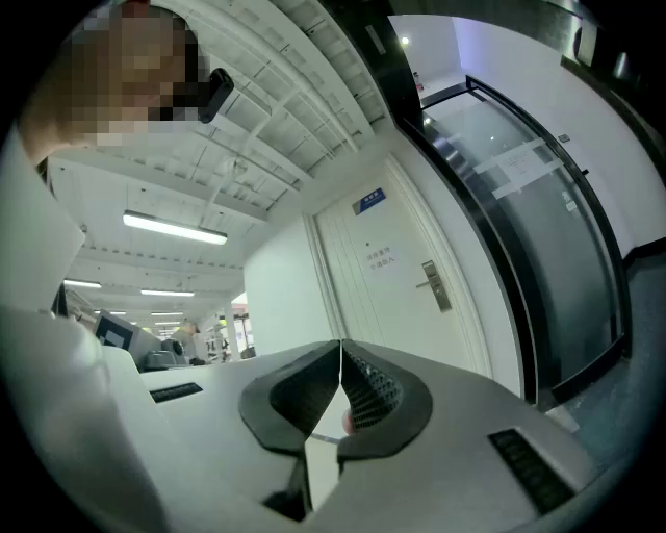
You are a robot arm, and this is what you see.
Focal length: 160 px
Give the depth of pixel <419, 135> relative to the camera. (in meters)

0.91

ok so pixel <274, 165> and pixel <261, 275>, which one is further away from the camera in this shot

pixel <261, 275>

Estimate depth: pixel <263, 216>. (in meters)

1.99

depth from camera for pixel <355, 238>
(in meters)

1.22

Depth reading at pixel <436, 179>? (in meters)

0.91

